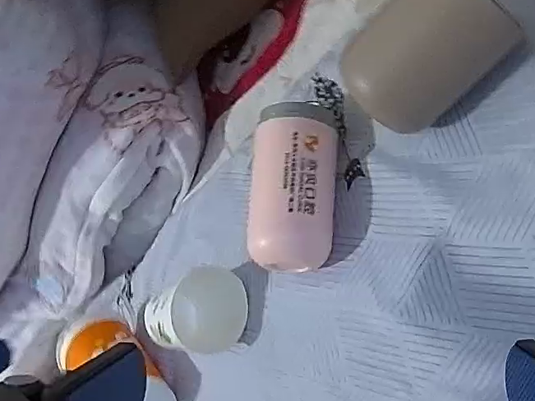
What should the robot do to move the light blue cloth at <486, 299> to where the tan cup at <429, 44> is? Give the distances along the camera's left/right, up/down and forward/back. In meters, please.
0.031 m left, 0.147 m up and 0.007 m forward

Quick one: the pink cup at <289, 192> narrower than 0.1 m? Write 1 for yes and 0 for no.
1

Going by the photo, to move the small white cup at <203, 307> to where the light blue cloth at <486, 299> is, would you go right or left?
right

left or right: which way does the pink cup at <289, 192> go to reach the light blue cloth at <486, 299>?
right

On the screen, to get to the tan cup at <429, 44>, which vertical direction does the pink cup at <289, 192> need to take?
up

